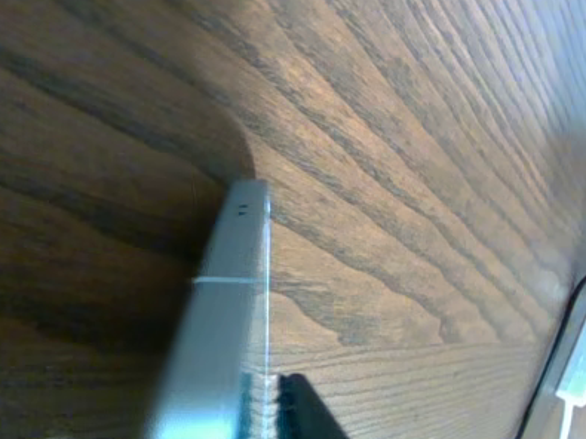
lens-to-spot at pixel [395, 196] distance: 6 inches
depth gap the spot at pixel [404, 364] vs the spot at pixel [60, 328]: 5 inches
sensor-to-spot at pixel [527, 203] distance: 10 inches
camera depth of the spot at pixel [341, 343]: 6 inches
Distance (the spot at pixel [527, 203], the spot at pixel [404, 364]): 5 inches
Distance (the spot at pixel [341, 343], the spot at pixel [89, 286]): 4 inches
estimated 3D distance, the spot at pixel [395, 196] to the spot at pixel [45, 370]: 4 inches
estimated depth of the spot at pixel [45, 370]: 3 inches
